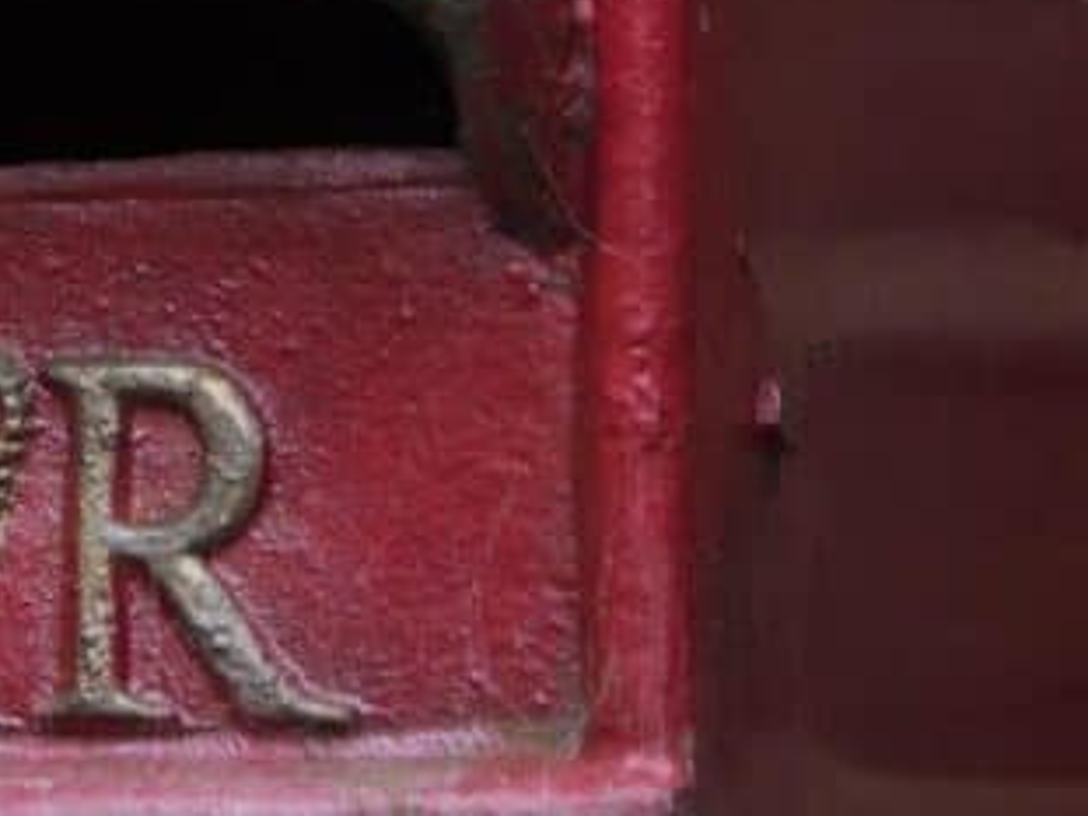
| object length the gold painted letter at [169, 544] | 0.06 meters. |
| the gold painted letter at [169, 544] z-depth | 1.25 meters. |
